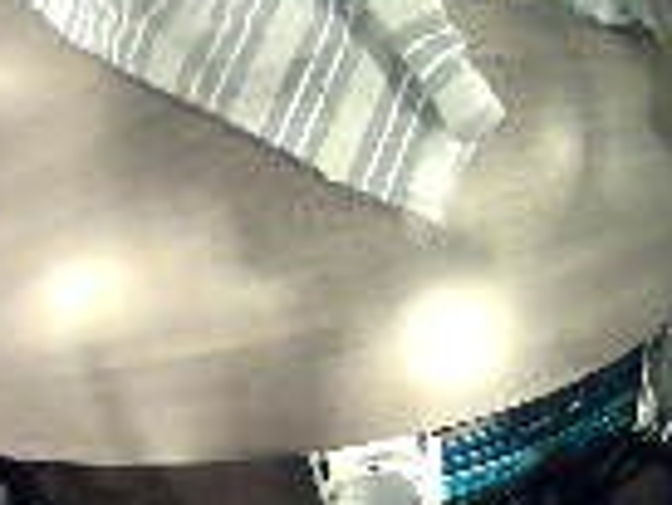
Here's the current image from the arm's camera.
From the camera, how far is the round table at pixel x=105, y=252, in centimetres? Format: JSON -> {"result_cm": 23.4}
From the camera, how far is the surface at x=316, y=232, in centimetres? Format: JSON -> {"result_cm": 25.6}
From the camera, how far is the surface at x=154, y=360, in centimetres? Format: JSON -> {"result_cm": 25.2}
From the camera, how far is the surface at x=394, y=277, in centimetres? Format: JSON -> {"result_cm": 26.8}
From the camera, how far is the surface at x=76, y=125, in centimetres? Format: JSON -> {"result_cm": 21.8}
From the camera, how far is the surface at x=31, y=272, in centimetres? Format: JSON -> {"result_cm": 22.5}
